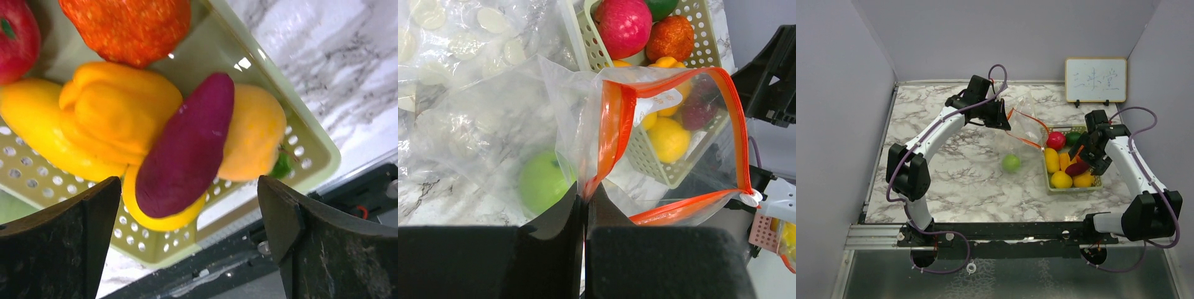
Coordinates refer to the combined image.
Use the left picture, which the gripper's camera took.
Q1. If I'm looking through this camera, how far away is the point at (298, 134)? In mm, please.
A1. 194mm

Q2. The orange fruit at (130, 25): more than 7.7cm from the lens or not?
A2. yes

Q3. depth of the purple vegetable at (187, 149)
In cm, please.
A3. 14cm

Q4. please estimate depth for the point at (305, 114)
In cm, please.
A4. 15cm

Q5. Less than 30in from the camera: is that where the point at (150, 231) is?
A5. yes

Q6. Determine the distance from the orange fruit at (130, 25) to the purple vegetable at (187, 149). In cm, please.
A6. 8cm

